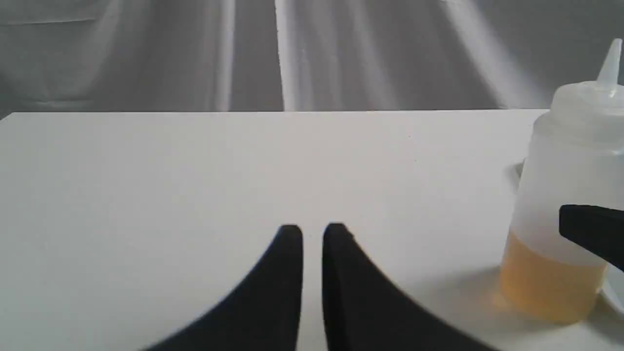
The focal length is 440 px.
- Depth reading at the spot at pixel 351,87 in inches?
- approx. 42.7 in
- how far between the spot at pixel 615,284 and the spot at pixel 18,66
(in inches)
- approx. 49.7 in
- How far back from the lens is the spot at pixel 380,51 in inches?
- approx. 41.8 in
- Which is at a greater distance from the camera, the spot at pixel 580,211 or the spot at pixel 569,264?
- the spot at pixel 569,264
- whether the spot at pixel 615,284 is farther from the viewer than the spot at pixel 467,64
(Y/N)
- N
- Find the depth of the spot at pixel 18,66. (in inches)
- approx. 43.4 in
